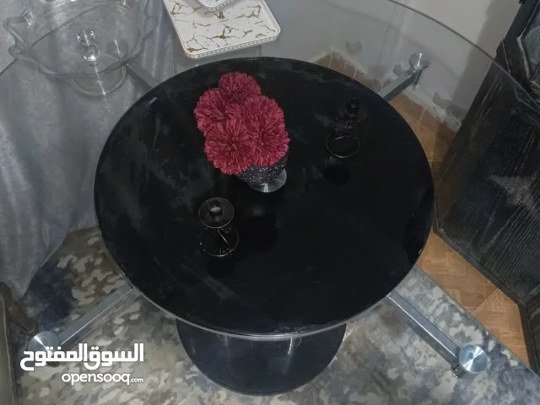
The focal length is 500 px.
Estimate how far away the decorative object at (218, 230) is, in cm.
90.3
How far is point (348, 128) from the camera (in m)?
0.995
